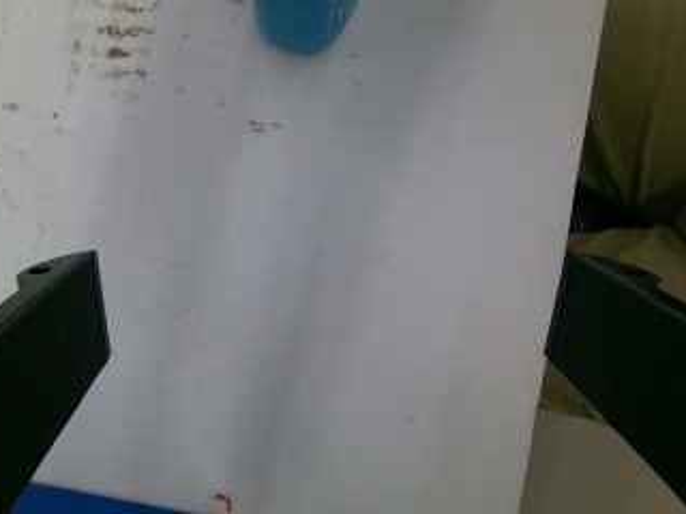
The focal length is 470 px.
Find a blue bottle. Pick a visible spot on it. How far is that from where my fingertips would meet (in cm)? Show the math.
Where the fingertips would meet: at (325, 287), depth: about 11.4 cm
Blue bottle: at (303, 24), depth: about 20.9 cm
Forward = object depth - fingertip depth = 20.9 - 11.4 = 9.5 cm
Right of the fingertips: about -0.2 cm
Down from the fingertips: about -11.2 cm
Distance = sqrt(forward^2 + right^2 + down^2) = sqrt(9.5^2 + (-0.2)^2 + (-11.2)^2) = 14.7 cm
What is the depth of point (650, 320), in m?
0.074
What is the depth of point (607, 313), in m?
0.082
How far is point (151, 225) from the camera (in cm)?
23.4
